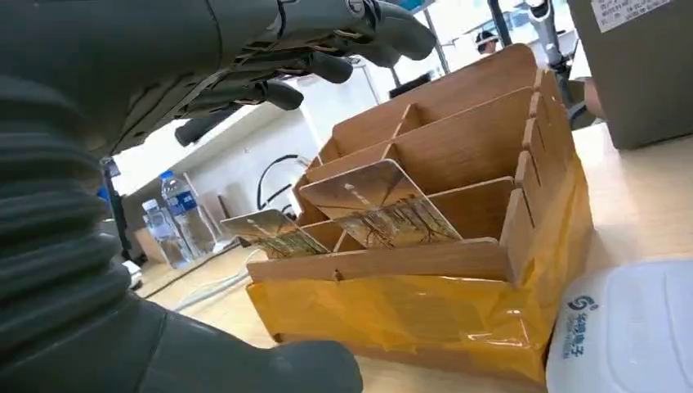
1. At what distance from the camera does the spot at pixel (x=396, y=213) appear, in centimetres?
Looks like 15.8 centimetres.
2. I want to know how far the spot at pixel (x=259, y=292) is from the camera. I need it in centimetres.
Its depth is about 26.0 centimetres.
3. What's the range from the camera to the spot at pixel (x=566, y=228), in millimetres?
Depth: 183 millimetres.
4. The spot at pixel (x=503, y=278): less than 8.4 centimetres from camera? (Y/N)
N.
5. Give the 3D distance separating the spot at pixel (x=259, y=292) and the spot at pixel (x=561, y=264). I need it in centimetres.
roughly 19.7 centimetres
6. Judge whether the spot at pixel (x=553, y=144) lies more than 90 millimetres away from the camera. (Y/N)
Y.
